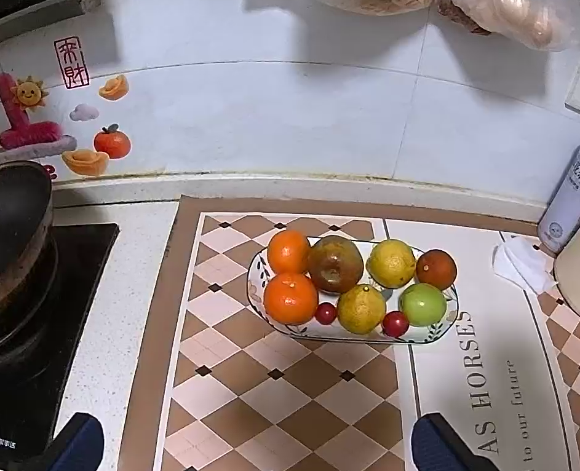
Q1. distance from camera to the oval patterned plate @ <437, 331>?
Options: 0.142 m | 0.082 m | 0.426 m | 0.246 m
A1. 0.426 m

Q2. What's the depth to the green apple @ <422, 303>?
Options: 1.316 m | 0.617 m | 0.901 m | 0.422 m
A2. 0.422 m

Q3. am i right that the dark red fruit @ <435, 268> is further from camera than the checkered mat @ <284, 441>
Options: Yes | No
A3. Yes

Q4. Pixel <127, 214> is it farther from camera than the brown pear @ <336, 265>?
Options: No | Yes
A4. Yes

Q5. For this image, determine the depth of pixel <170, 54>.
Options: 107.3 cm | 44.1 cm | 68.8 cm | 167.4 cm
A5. 44.1 cm

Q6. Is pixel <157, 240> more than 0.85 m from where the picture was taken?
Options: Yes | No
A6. No

